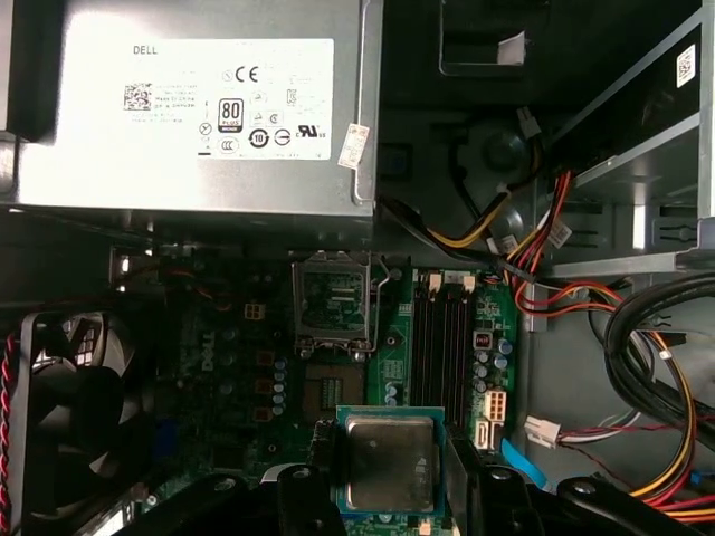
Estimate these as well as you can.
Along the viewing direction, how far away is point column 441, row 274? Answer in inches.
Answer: 11.2in.
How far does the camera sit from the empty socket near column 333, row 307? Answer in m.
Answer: 0.291m.
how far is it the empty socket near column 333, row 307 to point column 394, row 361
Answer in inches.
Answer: 2.1in.
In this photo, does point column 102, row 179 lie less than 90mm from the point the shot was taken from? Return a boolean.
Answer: False
